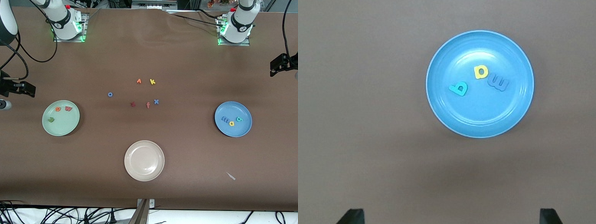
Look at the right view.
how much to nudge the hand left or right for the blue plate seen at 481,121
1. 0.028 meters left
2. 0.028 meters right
2

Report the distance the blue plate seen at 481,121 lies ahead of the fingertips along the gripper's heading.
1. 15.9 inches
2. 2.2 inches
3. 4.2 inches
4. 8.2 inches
1

